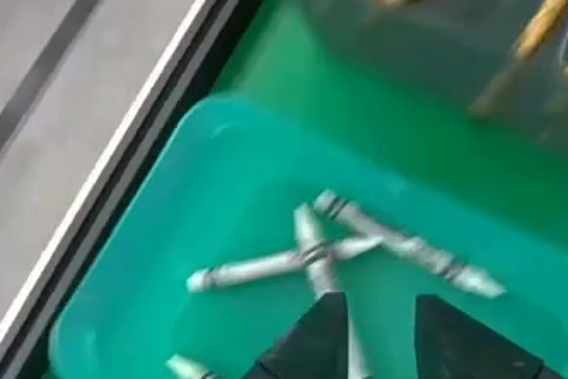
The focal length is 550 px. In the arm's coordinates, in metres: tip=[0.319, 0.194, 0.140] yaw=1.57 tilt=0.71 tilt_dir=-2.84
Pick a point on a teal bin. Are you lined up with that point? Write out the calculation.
Teal bin: pixel (140, 277)
Spot straight below the gripper: (439, 365)
Gap right in the picture ≈ -0.128 m
Gap up in the picture ≈ 0.039 m
Picture right, in the arm's axes = (cos(yaw), sin(yaw)) = (cos(1.57), sin(1.57)) = (0.001, 1.000)
Picture up, in the arm's axes = (-sin(yaw), cos(yaw)) = (-1.000, 0.001)
Move = gap right · picture right + gap up · picture up = -0.128 · (0.001, 1.000) + 0.039 · (-1.000, 0.001) = (-0.039, -0.128) m
New position = tip + move = (0.319, 0.194) + (-0.039, -0.128) = (0.280, 0.066) m
Distance to move = √((-0.039)² + (-0.128)²) = 0.134 m
Lined up (within 0.02 m)? 0.134 ≥ 0.02, so no
